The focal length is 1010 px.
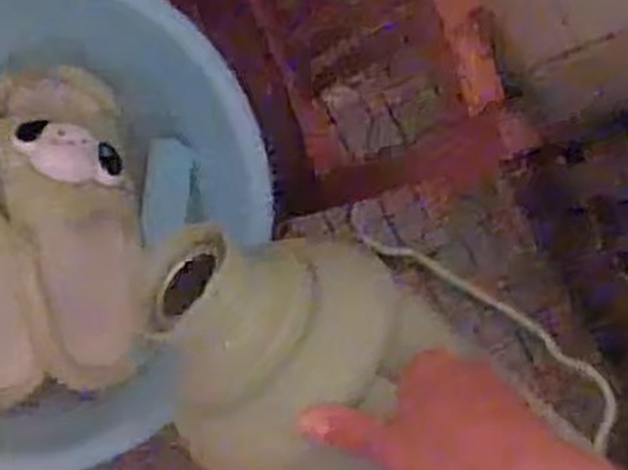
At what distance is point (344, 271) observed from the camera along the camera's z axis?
0.560 meters

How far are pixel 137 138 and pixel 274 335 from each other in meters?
0.262

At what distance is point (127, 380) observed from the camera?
2.326ft

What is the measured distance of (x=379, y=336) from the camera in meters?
0.531

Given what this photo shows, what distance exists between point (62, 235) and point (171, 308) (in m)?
0.171

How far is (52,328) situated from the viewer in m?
0.686

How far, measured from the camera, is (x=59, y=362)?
0.696 metres

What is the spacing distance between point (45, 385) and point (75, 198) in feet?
0.453

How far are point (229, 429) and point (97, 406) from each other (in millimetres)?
206

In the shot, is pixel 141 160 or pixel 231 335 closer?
pixel 231 335

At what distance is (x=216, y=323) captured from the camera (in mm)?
527

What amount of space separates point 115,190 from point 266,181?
4.04 inches

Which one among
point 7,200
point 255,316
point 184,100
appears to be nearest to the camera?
point 255,316

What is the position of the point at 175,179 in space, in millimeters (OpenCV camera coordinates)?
(-101, -40, 729)

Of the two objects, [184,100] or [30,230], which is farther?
[184,100]

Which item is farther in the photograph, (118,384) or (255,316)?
(118,384)

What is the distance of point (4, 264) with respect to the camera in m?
0.665

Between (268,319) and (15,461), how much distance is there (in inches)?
11.22

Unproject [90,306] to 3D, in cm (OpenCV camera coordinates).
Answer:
(-15.5, 5.0, 69.0)

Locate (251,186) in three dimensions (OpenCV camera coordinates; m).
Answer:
(-0.043, -0.033, 0.687)

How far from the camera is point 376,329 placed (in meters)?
0.534

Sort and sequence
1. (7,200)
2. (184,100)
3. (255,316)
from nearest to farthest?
(255,316) → (7,200) → (184,100)

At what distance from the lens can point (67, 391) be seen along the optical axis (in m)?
0.704
